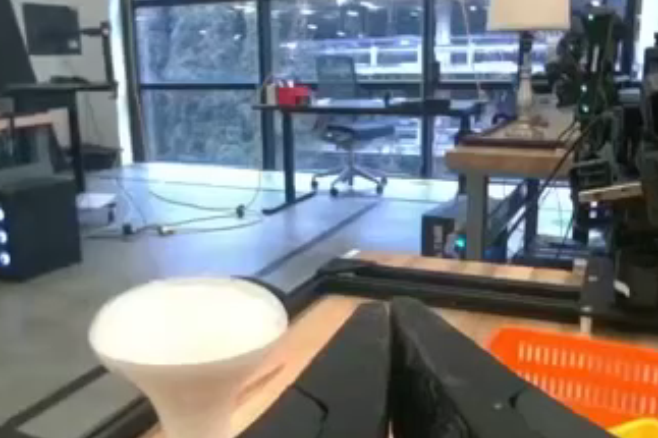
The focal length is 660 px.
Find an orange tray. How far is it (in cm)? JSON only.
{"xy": [620, 381], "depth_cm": 53.0}
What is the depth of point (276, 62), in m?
4.759
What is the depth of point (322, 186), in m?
5.031
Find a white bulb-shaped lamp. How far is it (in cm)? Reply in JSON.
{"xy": [186, 333], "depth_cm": 30.4}
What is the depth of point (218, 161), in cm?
517.1
